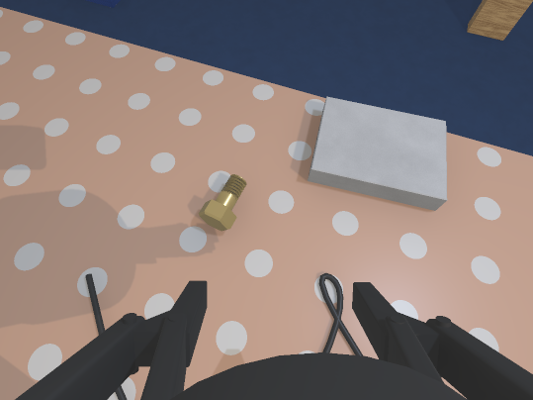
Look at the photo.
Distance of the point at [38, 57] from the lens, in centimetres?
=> ~35.9 centimetres
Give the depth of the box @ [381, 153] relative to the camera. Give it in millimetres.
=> ~294 millimetres
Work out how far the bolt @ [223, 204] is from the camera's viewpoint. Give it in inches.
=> ~10.6 inches
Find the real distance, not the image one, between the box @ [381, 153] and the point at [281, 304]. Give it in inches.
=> ~5.8 inches
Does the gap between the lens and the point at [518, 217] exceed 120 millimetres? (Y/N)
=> Y
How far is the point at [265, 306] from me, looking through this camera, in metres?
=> ~0.258 metres
